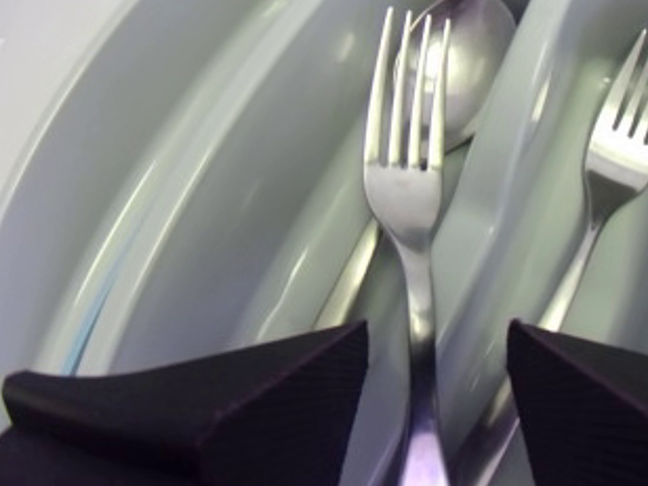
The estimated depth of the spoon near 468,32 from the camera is 0.143 m.
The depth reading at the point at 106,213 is 0.191 m.
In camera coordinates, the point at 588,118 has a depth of 0.140 m.
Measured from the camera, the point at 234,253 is 0.139 m away.
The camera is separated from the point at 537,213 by 0.136 m.
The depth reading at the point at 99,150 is 0.177 m.
